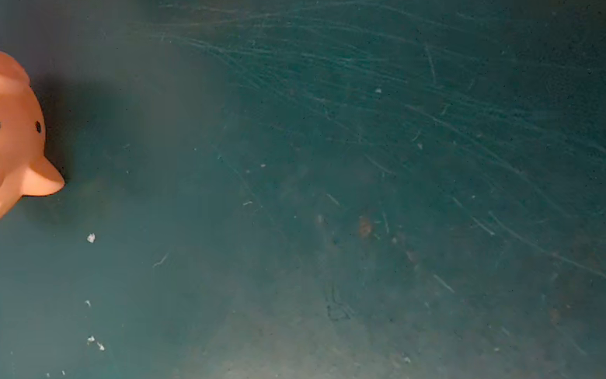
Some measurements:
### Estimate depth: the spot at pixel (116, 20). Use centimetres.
30.8 cm.

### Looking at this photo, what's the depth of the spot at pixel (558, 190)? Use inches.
8.4 in.

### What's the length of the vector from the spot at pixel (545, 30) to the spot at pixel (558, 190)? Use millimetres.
51 mm.

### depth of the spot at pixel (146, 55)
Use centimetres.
29.5 cm.

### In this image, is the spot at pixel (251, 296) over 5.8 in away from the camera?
Yes.

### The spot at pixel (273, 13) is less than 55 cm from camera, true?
Yes.

